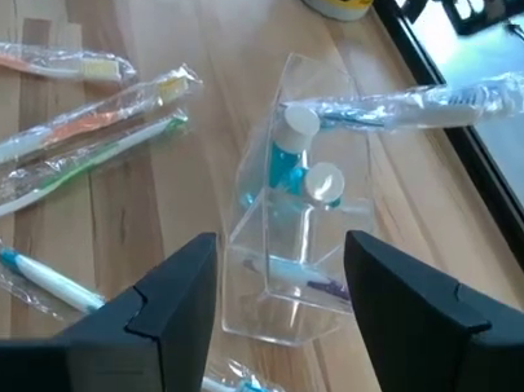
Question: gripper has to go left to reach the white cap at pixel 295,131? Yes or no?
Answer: No

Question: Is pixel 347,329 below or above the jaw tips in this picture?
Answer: Below

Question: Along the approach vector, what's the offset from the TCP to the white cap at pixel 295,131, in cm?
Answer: 12.7 cm

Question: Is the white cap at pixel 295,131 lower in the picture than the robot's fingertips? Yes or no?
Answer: No

